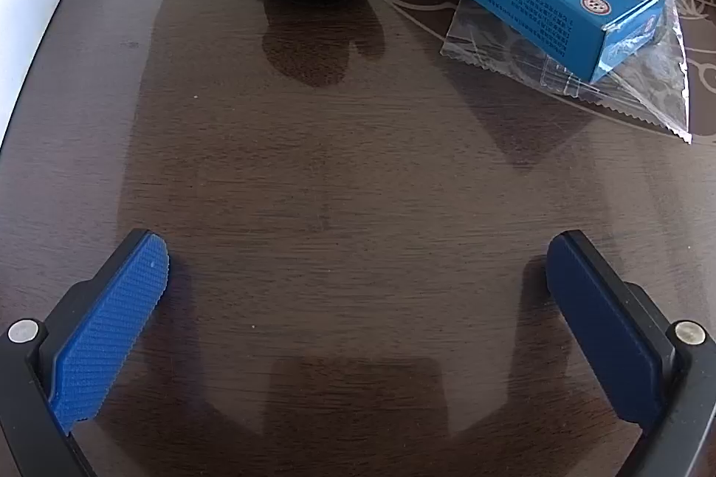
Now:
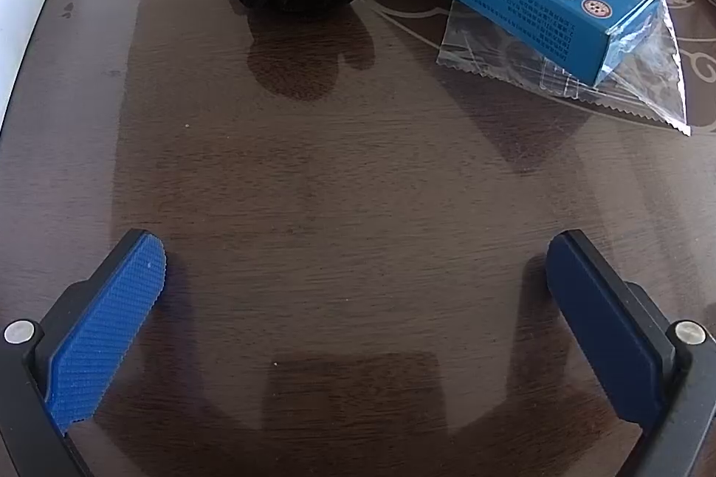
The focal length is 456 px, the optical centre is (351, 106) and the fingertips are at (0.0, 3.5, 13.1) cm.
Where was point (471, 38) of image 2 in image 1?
[476, 32]
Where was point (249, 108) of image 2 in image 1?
[257, 84]
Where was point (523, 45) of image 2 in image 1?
[528, 42]
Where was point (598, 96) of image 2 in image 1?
[599, 97]
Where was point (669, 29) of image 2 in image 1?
[678, 38]
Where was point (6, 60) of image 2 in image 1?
[31, 26]
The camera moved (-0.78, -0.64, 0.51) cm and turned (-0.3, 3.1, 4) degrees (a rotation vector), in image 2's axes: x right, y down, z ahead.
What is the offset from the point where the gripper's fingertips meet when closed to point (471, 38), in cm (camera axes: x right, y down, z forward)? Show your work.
In image 1: (476, 32)
Lens distortion: small
Corrected for the turn = (476, 32) rotated by (0.3, -3.1, -4) degrees = (445, 23)
Disparity in x = 445 - 471 = -26 px
Pixels from centre = 445 - 351 = 94 px
Depth = (focal length · move right - pixels from centre · move ahead) / disparity = (456 · (-0.78) - 94 · 0.51) / (-26) = (-355.68 - 47.94) / (-26) = -403.62 / (-26) = 15.5 cm
Right of the camera ≈ 4.2 cm
Down from the camera ≈ -2.4 cm
Offset = (right, down, depth) - fingertips = (4.2, -2.4, 15.5) - (0.0, 3.5, 13.1) = (4.2, -5.9, 2.4) cm
Between the fingers? no
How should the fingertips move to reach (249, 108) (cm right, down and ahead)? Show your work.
In image 1: (257, 84)
Lens distortion: small
Corrected for the turn = (257, 84) rotated by (0.3, -3.1, -4) degrees = (230, 89)
Disparity in x = 230 - 249 = -19 px
Pixels from centre = 230 - 351 = -121 px
Depth = (focal length · move right - pixels from centre · move ahead) / disparity = (456 · (-0.78) - (-121) · 0.51) / (-19) = (-355.68 - (-61.71)) / (-19) = -293.97 / (-19) = 15.5 cm
Right of the camera = (x - centre x) · depth / focal length = (249 - 351) · 15.5 / 456 = -3.5 cm
Down from the camera = (y - centre y) · depth / focal length = (108 - 106) · 15.5 / 456 = 0.1 cm
Offset = (right, down, depth) - fingertips = (-3.5, 0.1, 15.5) - (0.0, 3.5, 13.1) = (-3.5, -3.4, 2.4) cm
Between the fingers? no
